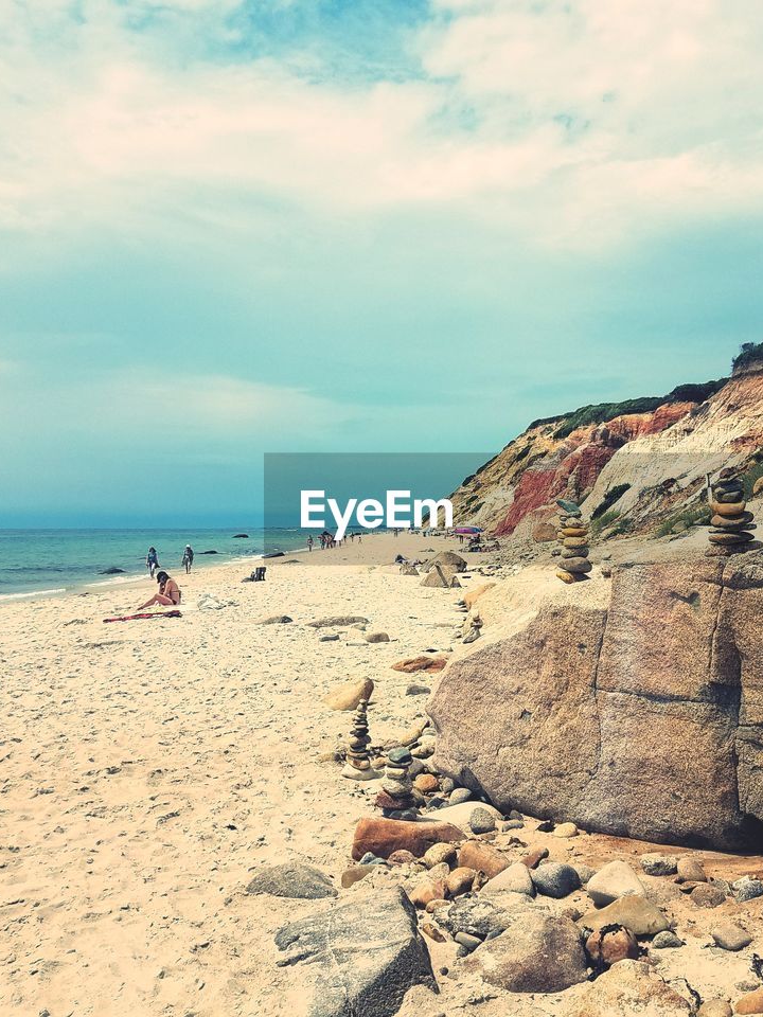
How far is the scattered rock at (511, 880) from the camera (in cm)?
536.7
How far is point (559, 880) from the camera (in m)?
5.324
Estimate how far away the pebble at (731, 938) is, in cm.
442.2
